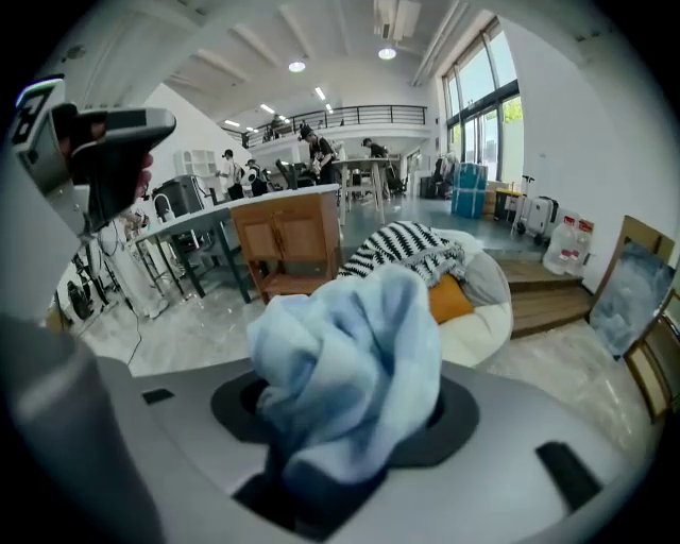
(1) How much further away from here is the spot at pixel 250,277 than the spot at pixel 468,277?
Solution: 0.63 m
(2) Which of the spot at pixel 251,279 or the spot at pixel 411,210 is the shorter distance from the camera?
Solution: the spot at pixel 251,279
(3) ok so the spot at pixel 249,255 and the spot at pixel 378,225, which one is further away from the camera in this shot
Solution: the spot at pixel 378,225
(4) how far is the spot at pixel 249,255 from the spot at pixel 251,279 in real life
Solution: 0.50 m
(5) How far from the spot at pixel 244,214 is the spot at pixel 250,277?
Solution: 0.64 m
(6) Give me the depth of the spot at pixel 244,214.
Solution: 0.83 m
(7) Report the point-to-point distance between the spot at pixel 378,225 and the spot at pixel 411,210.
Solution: 1.44 m
